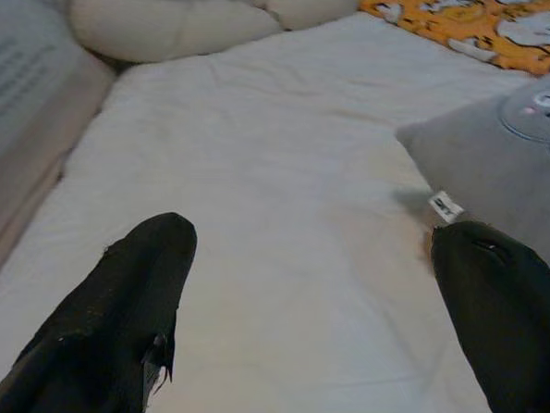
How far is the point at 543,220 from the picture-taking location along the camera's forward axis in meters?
0.23

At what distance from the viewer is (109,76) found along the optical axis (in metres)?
0.93

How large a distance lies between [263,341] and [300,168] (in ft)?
0.82

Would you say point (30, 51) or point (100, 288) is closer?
point (100, 288)

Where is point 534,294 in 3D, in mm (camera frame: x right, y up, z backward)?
(46, -16, -66)

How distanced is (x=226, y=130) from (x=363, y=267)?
366 millimetres

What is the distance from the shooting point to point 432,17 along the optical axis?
86.1 cm

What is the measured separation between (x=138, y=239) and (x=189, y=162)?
1.611 feet

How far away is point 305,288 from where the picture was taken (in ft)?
1.11

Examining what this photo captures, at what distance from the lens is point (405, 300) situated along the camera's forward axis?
1.024ft

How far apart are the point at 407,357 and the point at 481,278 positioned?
22.4 cm

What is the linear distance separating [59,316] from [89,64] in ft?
3.17

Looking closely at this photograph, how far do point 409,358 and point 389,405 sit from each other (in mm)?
37

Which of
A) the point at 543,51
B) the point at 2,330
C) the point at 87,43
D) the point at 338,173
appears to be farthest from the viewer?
the point at 87,43

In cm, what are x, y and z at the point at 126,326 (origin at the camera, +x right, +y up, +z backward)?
(-2.5, -2.0, -6.4)

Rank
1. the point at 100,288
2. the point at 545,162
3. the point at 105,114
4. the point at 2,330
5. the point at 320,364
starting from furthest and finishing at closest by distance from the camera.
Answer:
the point at 105,114 > the point at 2,330 > the point at 320,364 > the point at 545,162 > the point at 100,288

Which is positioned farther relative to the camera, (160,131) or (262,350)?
(160,131)

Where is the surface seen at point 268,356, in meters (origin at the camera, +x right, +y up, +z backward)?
(-0.005, -0.117, -0.294)

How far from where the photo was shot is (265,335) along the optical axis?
1.013 ft

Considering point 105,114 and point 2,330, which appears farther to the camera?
point 105,114

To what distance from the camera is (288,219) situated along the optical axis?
1.373ft

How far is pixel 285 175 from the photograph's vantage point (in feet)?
1.60

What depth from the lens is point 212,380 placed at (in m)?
0.29
